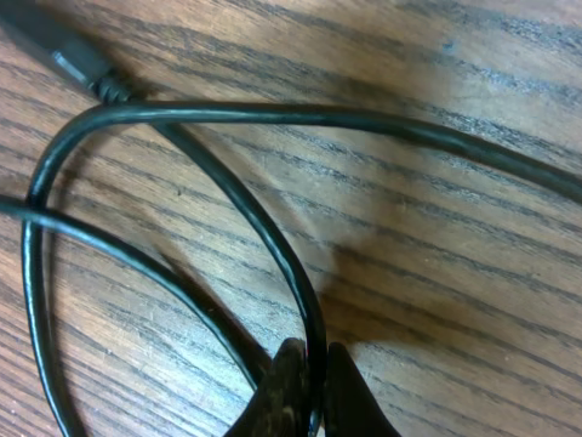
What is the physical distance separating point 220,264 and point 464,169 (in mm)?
67

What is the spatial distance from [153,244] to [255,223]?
0.032m

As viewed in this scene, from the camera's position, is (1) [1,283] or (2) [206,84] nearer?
(2) [206,84]

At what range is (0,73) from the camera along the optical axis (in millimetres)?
111

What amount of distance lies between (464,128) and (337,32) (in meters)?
0.037

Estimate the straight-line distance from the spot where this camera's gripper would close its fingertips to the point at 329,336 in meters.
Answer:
0.012

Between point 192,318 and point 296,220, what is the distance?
4.3 cm

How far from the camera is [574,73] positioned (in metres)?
0.080

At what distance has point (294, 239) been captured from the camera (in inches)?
4.04

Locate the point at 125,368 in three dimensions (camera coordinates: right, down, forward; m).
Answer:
(-0.050, 0.046, 0.124)

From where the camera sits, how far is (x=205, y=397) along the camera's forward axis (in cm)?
12.0

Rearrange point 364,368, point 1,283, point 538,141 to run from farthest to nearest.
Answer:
point 1,283, point 364,368, point 538,141

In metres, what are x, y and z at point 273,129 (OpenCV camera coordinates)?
(-0.004, -0.022, 0.098)

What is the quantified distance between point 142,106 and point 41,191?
40mm

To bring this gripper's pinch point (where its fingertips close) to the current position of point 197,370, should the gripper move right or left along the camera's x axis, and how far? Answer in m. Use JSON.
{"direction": "left", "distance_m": 0.035}

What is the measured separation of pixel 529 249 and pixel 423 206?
1.07 inches

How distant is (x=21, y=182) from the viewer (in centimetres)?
11.7

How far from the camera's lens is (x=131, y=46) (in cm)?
10.1

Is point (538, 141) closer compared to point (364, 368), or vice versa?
point (538, 141)

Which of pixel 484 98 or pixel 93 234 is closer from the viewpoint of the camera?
pixel 484 98

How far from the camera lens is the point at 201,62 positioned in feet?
0.322

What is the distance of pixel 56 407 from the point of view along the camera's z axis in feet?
0.429

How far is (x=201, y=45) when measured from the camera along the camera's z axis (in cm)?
9.7

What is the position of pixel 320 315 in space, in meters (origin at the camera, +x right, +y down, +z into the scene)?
(0.008, 0.025, 0.101)

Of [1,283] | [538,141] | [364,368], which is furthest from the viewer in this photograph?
[1,283]

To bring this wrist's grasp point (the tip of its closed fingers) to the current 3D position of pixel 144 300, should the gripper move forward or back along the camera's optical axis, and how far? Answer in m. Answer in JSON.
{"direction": "forward", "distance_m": 0.022}

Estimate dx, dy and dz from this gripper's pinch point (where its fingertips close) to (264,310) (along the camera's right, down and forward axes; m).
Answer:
(-0.014, -0.009, 0.014)
